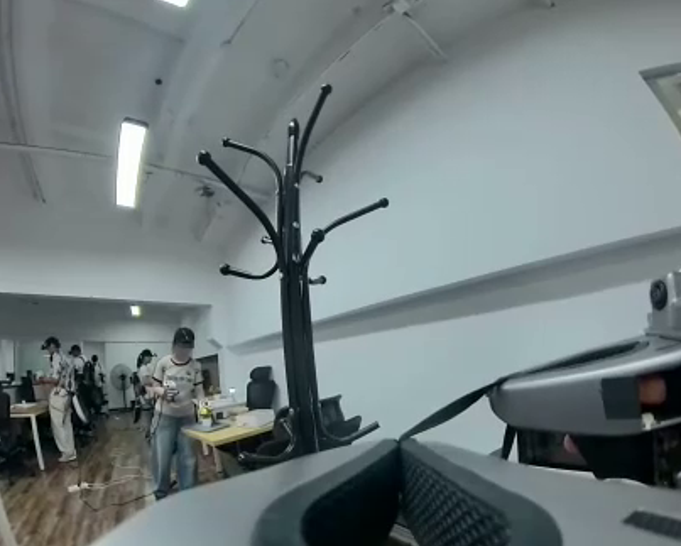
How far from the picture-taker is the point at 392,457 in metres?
0.082

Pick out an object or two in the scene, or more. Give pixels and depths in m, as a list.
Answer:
- stand (298, 310): 0.456 m

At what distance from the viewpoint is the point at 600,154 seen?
0.685m

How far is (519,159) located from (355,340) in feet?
4.737

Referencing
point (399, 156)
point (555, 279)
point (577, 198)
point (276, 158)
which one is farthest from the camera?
point (276, 158)

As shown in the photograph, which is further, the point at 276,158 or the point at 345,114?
the point at 276,158

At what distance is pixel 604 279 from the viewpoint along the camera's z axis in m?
0.706

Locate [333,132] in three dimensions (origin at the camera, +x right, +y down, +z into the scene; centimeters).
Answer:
(-8.7, -118.8, 211.2)

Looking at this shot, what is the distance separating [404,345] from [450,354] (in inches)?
11.73

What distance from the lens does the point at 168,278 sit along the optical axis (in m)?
3.386

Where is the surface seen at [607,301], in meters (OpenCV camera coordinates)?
(1.053, 0.070, 0.681)

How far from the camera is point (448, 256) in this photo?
3.844 ft

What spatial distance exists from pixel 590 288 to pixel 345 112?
2080mm

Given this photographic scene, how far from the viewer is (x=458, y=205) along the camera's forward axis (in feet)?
3.831

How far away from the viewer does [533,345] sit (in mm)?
892

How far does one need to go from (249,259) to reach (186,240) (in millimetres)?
1302

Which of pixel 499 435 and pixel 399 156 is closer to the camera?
pixel 499 435

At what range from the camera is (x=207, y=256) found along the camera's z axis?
12.315 feet
